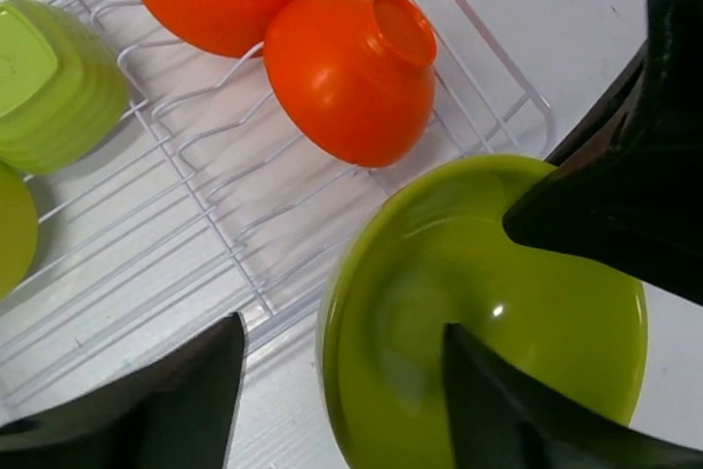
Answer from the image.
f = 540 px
Measuring x from the photo's centre, increasing to the left, is the rack at pixel [208, 213]'s horizontal error positive or negative?
(A) positive
(B) negative
(A)
Was the camera aimed too far left to have the rack at pixel [208, 213] centred?
(A) no
(B) yes
(A)
